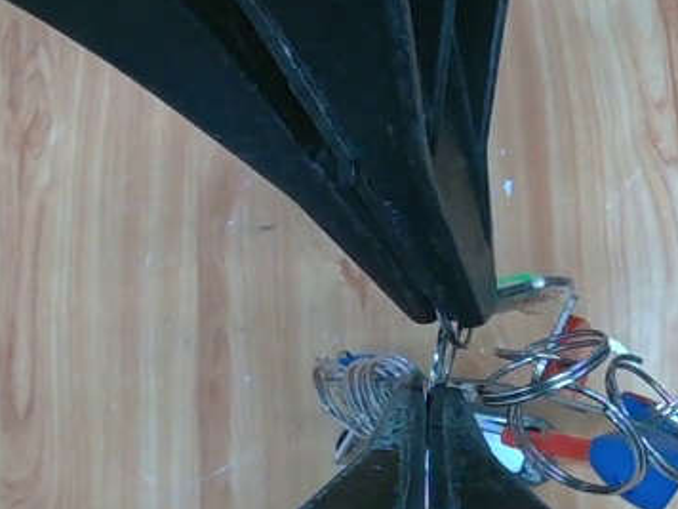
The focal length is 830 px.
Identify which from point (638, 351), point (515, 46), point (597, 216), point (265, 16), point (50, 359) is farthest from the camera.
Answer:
point (50, 359)

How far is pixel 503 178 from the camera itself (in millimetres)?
326

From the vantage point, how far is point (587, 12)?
0.337 metres

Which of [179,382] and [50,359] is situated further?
[50,359]

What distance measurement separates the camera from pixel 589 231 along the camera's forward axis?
0.308m

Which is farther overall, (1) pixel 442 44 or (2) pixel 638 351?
(2) pixel 638 351

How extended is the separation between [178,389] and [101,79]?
0.527 ft

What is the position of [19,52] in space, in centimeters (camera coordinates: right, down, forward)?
(-15.7, -10.0, 43.7)

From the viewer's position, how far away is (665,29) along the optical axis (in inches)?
12.71

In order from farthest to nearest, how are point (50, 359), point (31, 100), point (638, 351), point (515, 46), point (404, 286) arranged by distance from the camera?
point (31, 100), point (50, 359), point (515, 46), point (638, 351), point (404, 286)

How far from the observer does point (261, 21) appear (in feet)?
0.298

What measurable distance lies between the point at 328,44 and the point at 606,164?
24.6cm

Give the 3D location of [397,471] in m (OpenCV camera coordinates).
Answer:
(0.007, 0.027, 0.101)

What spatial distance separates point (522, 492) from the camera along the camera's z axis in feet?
0.307

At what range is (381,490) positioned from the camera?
0.094m

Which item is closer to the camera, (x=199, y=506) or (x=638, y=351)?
(x=638, y=351)

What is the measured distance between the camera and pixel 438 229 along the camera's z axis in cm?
11.6

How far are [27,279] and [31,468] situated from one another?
8.5 cm

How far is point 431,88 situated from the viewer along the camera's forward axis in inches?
4.05

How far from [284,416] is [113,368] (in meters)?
0.083

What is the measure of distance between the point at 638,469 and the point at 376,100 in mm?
102

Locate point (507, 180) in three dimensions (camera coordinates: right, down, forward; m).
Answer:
(0.068, -0.029, 0.326)

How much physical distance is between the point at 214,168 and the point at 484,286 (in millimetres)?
259
